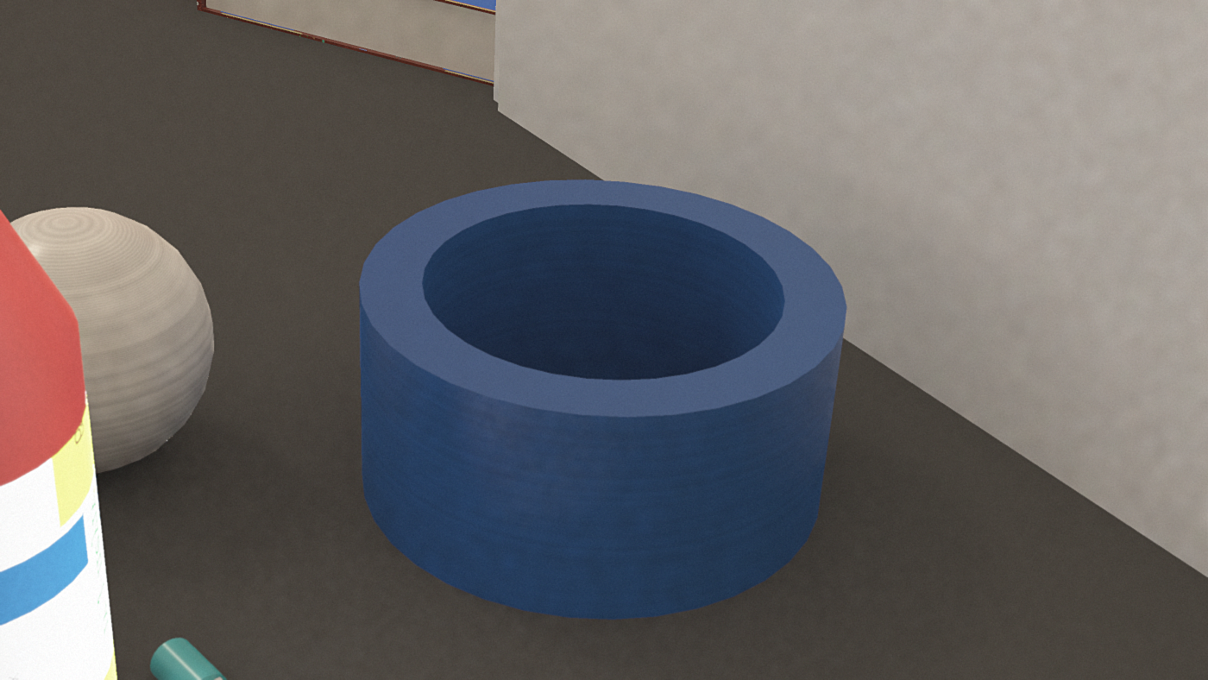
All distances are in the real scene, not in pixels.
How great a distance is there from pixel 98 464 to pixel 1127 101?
8.83 inches

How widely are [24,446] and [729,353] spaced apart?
0.625 ft

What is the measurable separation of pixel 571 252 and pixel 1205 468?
0.147m

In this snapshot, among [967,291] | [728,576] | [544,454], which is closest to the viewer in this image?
[544,454]

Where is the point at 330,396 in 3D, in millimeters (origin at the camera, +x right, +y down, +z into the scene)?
(-64, 13, 423)

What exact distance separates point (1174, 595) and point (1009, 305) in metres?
0.075

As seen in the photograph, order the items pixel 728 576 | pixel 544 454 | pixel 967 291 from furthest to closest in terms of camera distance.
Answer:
pixel 967 291, pixel 728 576, pixel 544 454

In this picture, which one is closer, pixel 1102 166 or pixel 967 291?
pixel 1102 166

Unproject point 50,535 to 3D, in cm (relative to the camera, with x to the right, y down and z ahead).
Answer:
(-8.3, 2.9, 26.9)

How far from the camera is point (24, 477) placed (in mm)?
261

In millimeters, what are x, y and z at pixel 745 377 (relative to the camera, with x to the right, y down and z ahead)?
(27, 7, 349)

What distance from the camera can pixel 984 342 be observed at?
419 mm

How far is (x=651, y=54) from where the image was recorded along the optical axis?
49.8 cm

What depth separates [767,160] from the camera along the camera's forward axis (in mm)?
468

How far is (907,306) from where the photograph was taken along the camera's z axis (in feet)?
1.436

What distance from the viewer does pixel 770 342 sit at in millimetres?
361

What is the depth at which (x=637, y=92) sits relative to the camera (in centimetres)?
50.8

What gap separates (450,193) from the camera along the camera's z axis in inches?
20.47

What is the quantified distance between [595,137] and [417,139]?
0.058m

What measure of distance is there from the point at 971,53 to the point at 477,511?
15.1 centimetres

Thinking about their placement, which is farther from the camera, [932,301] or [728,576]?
[932,301]

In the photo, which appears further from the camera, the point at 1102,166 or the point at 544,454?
the point at 1102,166

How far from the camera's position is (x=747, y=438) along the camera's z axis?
34.7 centimetres
